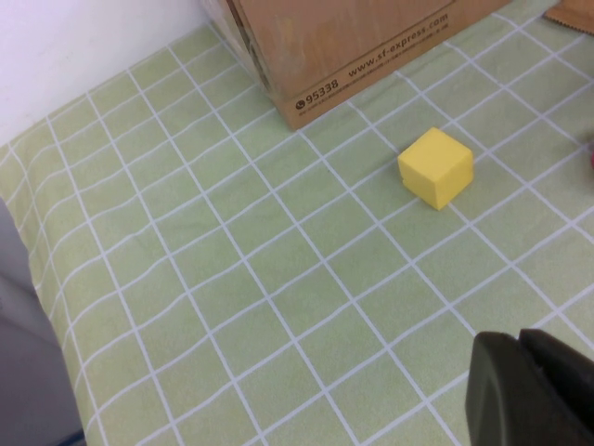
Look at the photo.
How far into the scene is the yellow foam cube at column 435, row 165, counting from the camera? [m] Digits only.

0.381

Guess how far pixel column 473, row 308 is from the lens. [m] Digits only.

0.361

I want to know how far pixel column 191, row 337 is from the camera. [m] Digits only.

0.404

